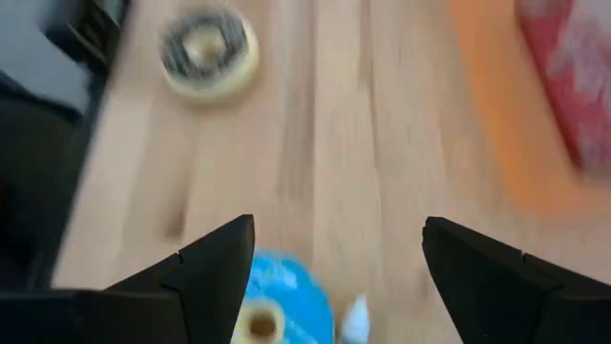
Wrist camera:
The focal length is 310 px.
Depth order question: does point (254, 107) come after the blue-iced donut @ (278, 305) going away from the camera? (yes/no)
yes
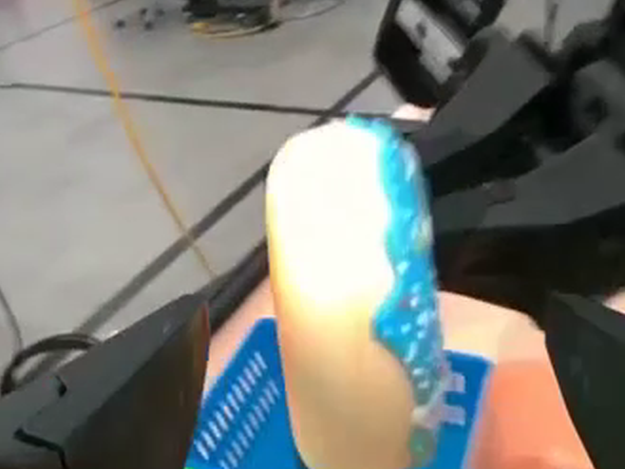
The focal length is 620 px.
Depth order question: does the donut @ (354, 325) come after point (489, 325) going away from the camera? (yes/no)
no
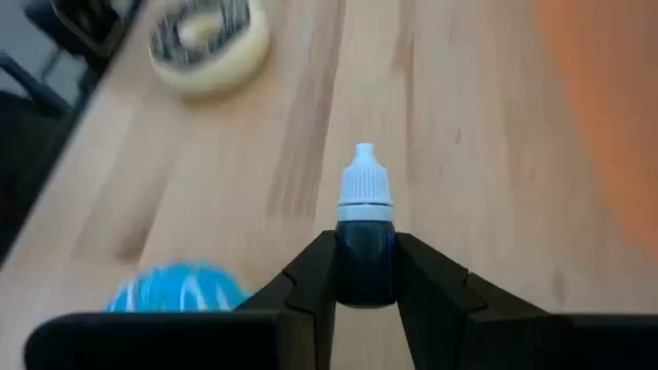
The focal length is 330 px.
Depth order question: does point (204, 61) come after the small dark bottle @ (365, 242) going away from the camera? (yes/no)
yes
